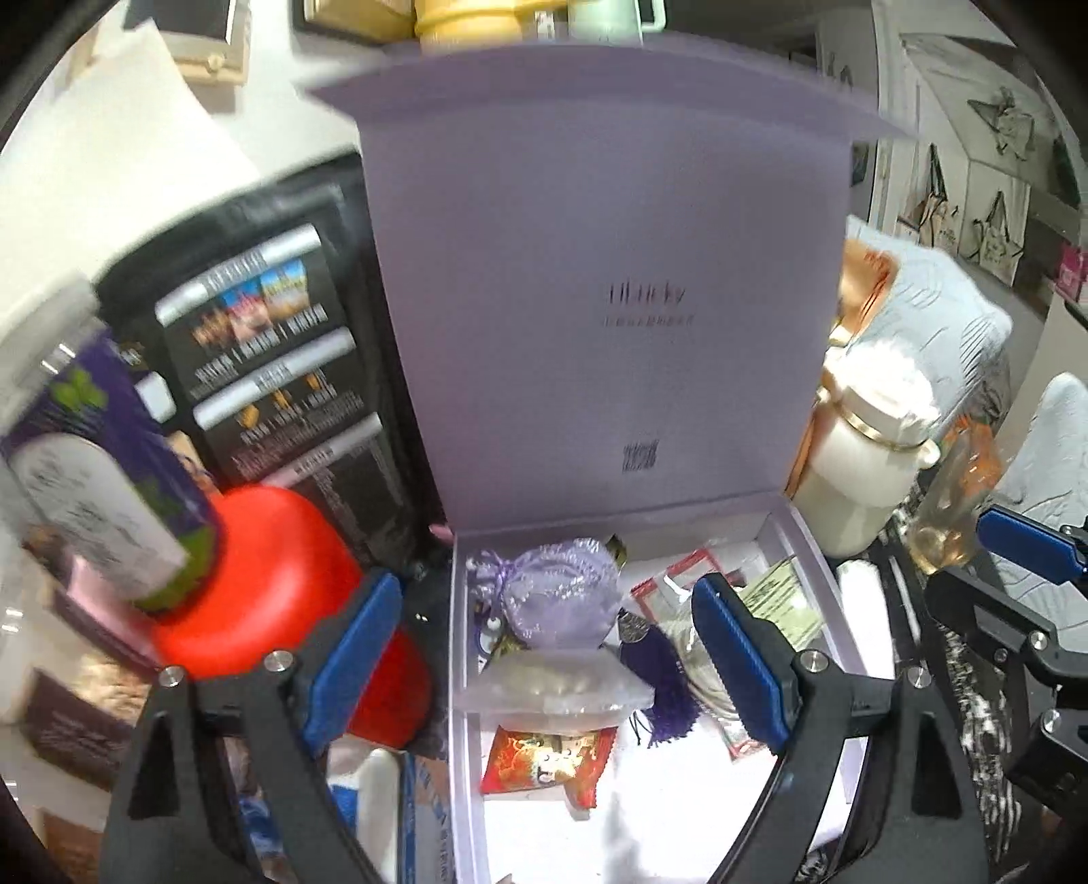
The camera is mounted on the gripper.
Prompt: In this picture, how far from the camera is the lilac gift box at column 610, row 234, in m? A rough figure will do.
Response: 0.14 m

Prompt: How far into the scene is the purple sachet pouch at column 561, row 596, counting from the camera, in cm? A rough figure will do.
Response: 18 cm

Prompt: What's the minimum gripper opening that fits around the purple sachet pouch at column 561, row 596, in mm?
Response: 66 mm

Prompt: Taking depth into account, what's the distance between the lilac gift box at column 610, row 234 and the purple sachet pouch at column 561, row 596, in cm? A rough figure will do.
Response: 15 cm

